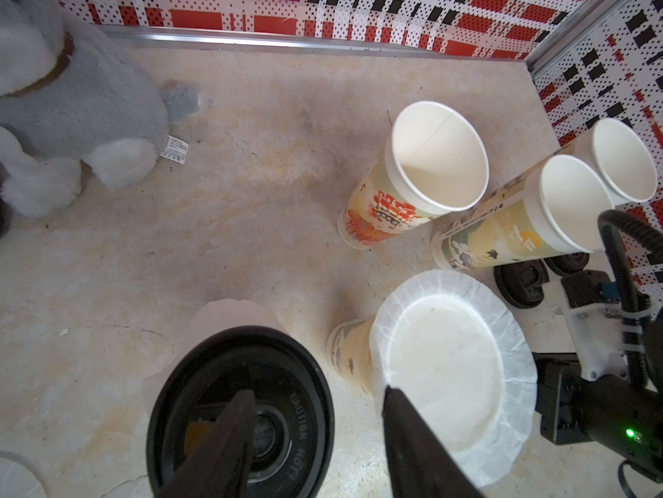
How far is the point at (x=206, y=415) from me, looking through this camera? Roughly 120mm.
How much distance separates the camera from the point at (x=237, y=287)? Roughly 312mm.
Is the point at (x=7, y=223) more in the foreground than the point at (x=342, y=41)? Yes.
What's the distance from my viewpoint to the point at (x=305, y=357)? Roughly 148mm.
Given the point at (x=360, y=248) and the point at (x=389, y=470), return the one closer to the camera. The point at (x=389, y=470).
